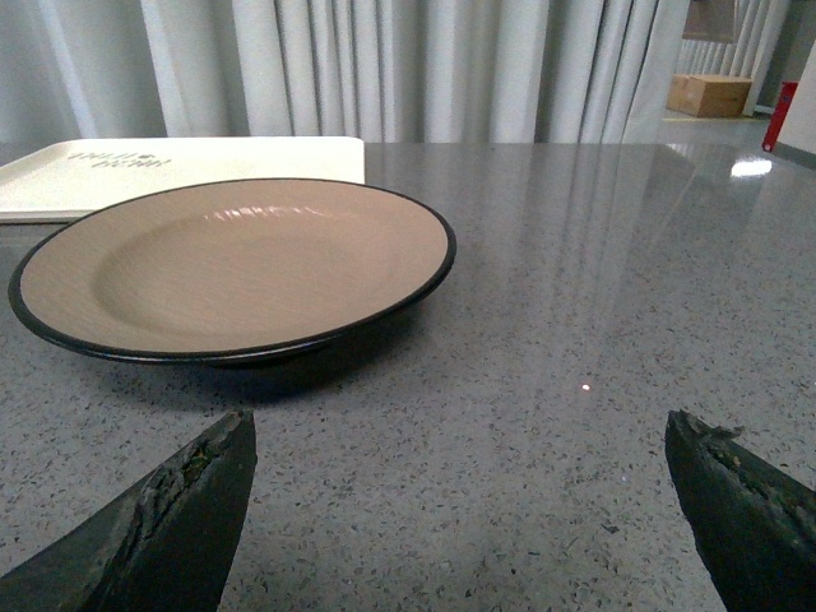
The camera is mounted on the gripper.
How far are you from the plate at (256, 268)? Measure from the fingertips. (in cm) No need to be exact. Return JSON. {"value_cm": 24}
